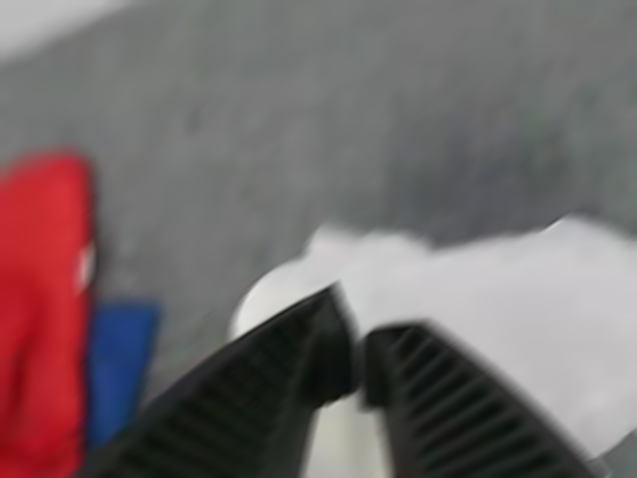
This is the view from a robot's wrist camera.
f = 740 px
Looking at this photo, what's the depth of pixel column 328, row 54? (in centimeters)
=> 42.4 cm
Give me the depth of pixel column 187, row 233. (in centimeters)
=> 39.9 cm
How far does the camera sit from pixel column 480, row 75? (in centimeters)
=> 40.5 cm
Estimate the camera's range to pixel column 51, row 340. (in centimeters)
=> 38.8 cm
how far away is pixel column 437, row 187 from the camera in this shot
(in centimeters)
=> 38.7 cm
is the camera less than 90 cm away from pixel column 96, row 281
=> Yes
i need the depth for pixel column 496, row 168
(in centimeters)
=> 38.6 cm
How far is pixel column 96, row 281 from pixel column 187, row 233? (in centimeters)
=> 5.2 cm
